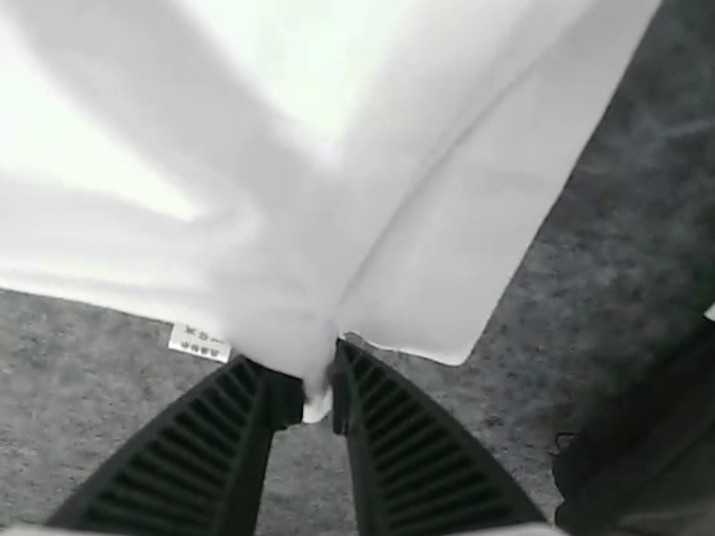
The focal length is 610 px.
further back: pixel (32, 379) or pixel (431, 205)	pixel (32, 379)
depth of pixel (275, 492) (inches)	8.1
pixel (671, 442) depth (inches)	5.2
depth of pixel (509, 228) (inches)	5.0
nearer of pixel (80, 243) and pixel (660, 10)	pixel (660, 10)
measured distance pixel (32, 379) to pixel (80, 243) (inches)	2.6
